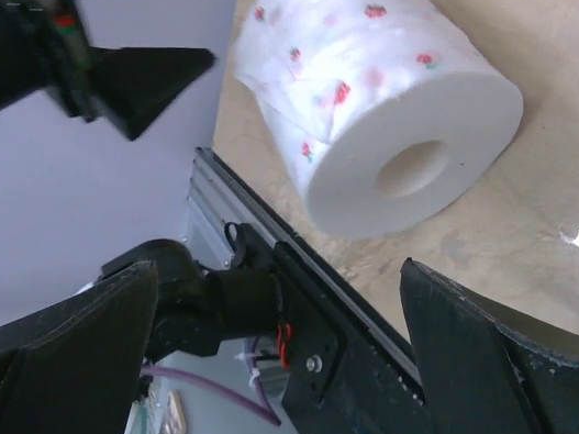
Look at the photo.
**Range to pixel x=561, y=146? Round it. Say it as you would aloud.**
twenty centimetres

**Pixel x=25, y=293 is how far from pixel x=69, y=34? Round it. Say it as you would aloud.**
fifty-two centimetres

**Estimate the distance that separates pixel x=488, y=235 and pixel x=561, y=146. Round it. Say it as you would aloud.**
six centimetres

**Between pixel x=64, y=298 and pixel x=69, y=34, which is further from where the shot was taken?**
pixel x=64, y=298

**Compute the norm of the vector from pixel x=64, y=298 to pixel x=322, y=399. Round it. Say it as you would aloud.**
forty-six centimetres

**camera to pixel x=510, y=51 distance pls
Round it. Say it as you would aloud.**
twenty-two centimetres

**how far away is pixel x=322, y=399 from the camera in this shot
Round it. Say it as you would aloud.**
thirty-four centimetres

